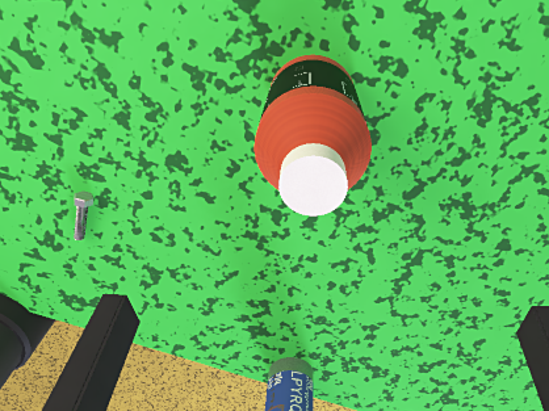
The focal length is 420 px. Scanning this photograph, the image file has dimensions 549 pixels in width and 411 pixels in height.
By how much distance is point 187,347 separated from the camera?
1.415 feet

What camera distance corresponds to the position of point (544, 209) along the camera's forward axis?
32.0 centimetres

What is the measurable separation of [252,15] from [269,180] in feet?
0.38

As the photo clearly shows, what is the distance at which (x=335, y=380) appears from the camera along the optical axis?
0.44 metres

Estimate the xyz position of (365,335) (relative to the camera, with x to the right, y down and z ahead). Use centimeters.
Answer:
(8.9, 12.4, 40.8)

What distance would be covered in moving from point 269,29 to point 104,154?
6.11 inches

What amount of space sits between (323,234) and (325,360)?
6.03 inches

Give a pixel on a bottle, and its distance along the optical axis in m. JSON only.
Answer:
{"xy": [313, 135], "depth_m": 0.189}

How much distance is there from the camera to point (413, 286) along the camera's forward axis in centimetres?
37.2

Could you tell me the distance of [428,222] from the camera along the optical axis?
335 mm

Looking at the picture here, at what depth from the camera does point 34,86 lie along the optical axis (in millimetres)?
301

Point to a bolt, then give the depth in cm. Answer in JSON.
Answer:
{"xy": [82, 213], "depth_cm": 34.3}

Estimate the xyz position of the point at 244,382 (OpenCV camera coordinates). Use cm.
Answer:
(-8.7, 56.6, 141.8)

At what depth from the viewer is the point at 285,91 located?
214mm

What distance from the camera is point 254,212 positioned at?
342 mm
